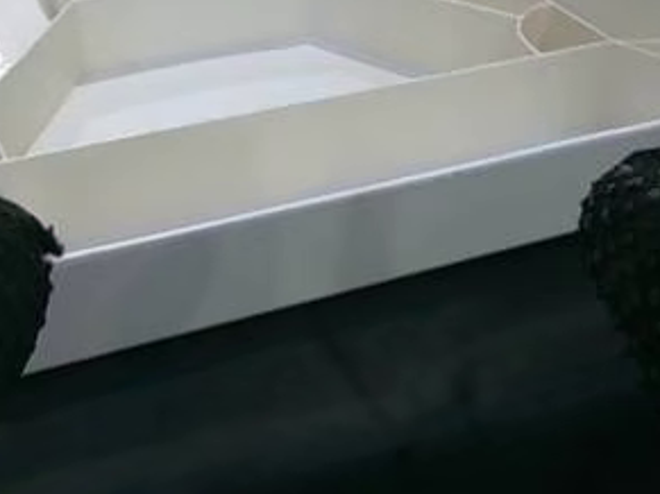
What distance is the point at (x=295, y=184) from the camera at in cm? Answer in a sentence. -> The distance from the camera to the point at (x=295, y=184) is 27.8 cm.
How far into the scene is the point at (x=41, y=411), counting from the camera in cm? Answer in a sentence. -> The point at (x=41, y=411) lies at roughly 23.3 cm from the camera.
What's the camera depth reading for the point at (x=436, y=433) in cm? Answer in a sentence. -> From the viewpoint of this photo, the point at (x=436, y=433) is 23.1 cm away.
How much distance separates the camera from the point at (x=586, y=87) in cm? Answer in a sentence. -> The scene depth at the point at (x=586, y=87) is 31.6 cm.
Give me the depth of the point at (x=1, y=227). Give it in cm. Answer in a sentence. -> The camera sees the point at (x=1, y=227) at a depth of 8.9 cm.
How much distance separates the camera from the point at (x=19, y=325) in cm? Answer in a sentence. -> From where the picture was taken, the point at (x=19, y=325) is about 9.1 cm away.
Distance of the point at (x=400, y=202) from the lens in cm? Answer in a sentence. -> Measured from the camera, the point at (x=400, y=202) is 25.0 cm away.
